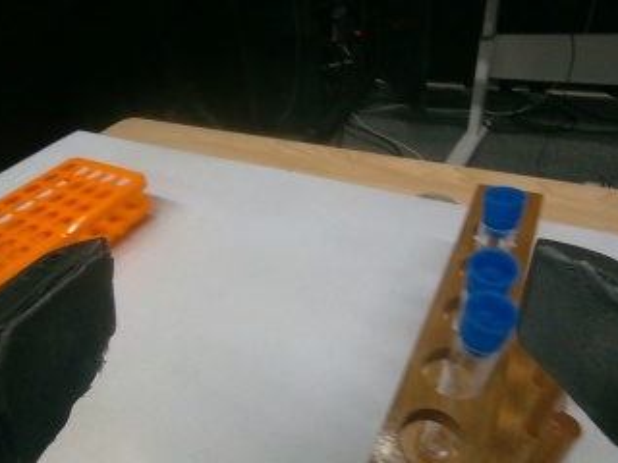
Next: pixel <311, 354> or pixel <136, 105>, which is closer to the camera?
pixel <311, 354>
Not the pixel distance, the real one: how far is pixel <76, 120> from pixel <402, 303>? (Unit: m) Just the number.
1.33
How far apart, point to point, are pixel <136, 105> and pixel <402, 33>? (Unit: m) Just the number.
1.08
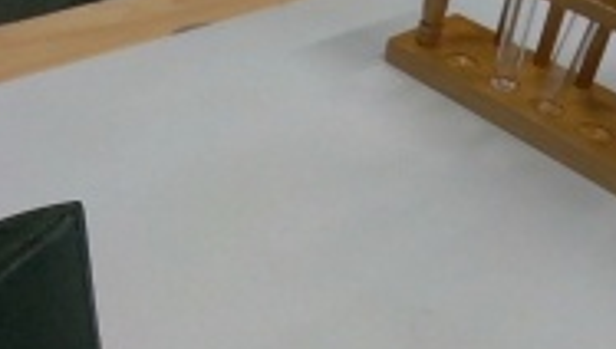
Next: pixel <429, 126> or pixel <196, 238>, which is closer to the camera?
pixel <196, 238>
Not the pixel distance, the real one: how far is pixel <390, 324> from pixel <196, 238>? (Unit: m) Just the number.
0.09
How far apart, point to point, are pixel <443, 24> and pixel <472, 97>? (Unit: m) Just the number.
0.05
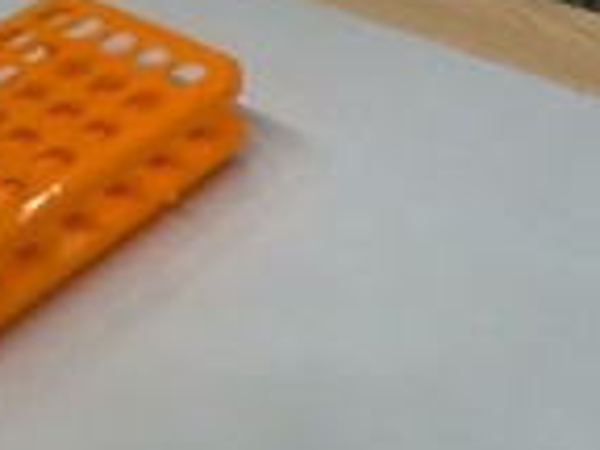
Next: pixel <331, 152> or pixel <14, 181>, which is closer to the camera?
pixel <14, 181>
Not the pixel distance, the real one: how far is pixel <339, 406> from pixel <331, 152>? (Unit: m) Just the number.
0.13
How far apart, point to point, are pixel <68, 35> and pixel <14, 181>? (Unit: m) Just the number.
0.10
